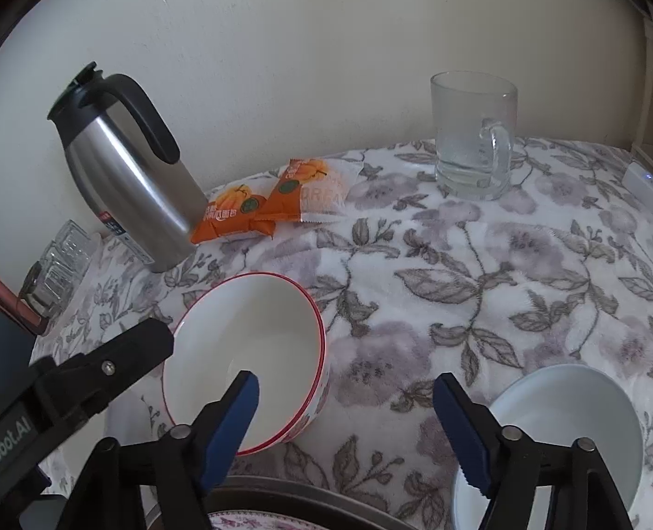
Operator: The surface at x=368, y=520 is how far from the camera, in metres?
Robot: 0.083 metres
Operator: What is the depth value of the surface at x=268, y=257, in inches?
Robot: 10.7 inches
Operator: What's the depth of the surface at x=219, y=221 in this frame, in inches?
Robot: 11.3 inches
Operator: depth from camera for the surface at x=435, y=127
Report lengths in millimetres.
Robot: 238 millimetres
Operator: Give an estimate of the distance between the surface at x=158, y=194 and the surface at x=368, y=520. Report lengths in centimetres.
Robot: 34.4 centimetres
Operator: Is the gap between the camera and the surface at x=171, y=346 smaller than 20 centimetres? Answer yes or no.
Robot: Yes
